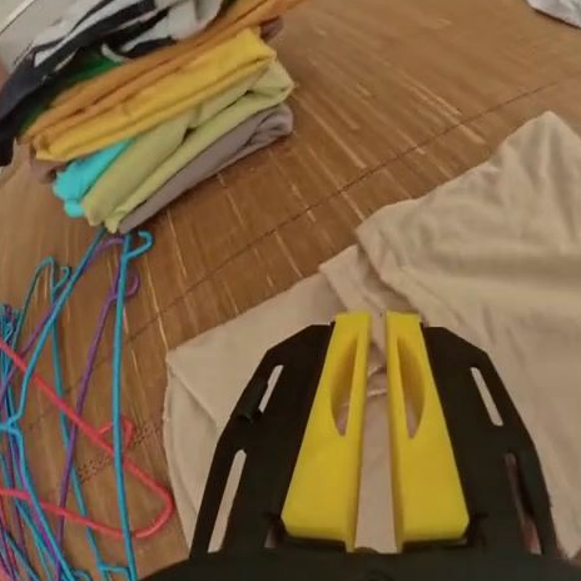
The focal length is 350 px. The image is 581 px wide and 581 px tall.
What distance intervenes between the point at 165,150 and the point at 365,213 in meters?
0.229

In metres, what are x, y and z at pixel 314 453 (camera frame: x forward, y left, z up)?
(0.073, -0.004, -0.036)

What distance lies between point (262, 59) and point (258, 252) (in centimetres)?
18.8

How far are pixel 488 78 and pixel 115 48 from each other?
401 mm

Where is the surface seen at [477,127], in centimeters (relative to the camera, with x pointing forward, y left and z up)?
(31.1, -18.6, 17.7)

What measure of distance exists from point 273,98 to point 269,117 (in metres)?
0.022

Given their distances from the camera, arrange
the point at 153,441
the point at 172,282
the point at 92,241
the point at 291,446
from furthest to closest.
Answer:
1. the point at 92,241
2. the point at 172,282
3. the point at 153,441
4. the point at 291,446

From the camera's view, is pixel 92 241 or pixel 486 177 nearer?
pixel 486 177

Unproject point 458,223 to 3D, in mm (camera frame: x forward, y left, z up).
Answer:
(254, -131, 55)

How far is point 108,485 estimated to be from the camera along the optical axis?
1.002 ft

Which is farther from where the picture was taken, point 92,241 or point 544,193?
point 92,241

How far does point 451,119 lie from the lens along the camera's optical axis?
329 mm

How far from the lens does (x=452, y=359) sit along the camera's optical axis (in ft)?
0.290

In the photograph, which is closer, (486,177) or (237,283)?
(486,177)

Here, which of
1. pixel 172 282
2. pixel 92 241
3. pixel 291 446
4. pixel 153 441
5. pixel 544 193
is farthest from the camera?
pixel 92 241

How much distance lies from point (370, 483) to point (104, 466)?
27.4 cm

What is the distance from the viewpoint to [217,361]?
276mm

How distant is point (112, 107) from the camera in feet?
0.983

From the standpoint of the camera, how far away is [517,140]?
0.904 ft

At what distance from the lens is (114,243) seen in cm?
44.2

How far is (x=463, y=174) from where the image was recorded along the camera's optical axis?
27.9 centimetres

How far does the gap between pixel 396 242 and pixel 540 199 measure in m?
0.132

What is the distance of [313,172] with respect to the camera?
0.360 m
